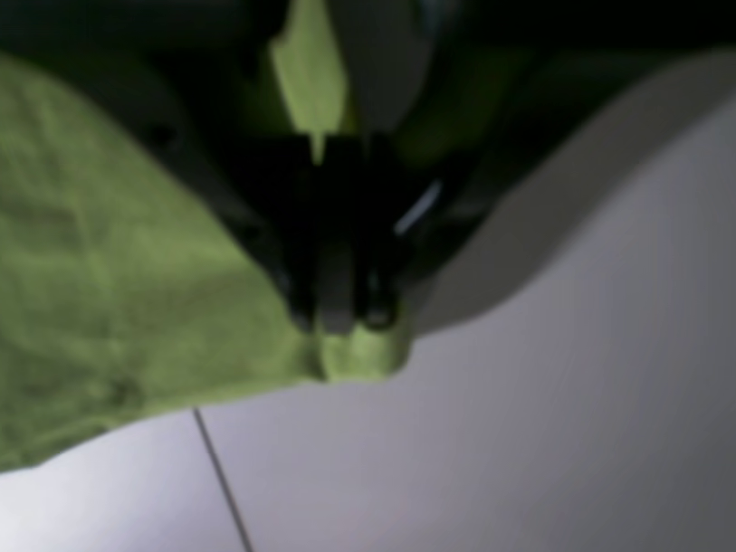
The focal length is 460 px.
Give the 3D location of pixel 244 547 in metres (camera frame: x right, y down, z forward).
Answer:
(-0.039, 0.085, 0.154)

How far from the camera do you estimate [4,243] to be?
155mm

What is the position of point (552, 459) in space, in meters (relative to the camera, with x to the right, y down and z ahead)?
(0.050, 0.050, 0.135)

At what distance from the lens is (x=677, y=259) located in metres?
0.12

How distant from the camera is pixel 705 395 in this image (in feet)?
0.41

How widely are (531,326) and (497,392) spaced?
2.1 centimetres

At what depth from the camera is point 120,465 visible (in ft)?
0.52

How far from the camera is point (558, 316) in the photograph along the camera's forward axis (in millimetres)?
131

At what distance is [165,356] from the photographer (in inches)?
5.87

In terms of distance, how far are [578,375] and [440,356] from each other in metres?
0.04

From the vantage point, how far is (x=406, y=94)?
0.13 meters

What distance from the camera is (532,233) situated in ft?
0.42

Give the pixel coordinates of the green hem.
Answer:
(359, 352)

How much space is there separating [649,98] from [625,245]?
0.121 ft

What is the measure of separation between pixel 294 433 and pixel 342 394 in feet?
0.07
